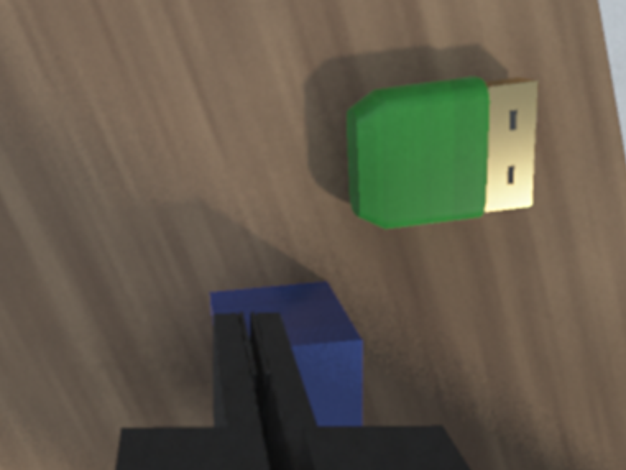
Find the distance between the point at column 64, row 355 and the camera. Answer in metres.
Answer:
About 0.155 metres from the camera.
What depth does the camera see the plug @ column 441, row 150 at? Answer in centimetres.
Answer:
14.6 centimetres, roughly.
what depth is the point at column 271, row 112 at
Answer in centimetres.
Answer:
14.6 centimetres, roughly.
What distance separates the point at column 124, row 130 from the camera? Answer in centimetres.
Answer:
13.9 centimetres from the camera.
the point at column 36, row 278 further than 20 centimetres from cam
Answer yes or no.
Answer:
no
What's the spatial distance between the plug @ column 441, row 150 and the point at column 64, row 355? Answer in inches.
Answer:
roughly 4.1 inches
